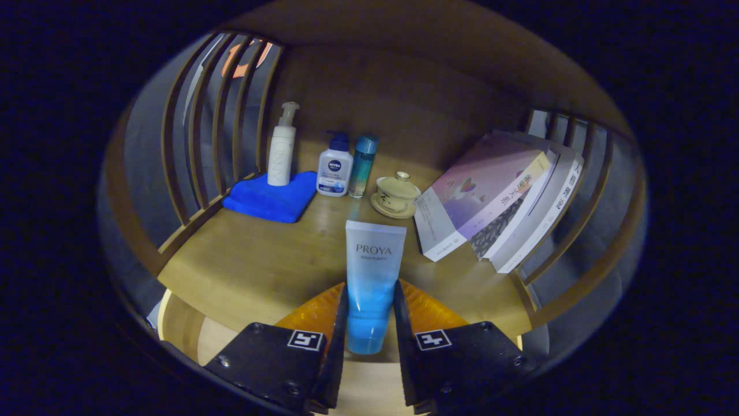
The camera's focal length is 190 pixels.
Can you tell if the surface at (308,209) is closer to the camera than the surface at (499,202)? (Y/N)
N

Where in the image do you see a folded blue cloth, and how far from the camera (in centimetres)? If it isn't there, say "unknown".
(271,199), 25.3 cm

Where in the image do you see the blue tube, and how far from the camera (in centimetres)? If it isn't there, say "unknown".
(372,271), 12.3 cm

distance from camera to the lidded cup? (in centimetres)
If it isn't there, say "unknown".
about 29.2 cm

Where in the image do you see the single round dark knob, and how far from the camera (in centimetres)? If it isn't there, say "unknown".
unknown

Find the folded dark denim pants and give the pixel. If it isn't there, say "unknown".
unknown

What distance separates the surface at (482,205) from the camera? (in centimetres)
about 20.3 cm

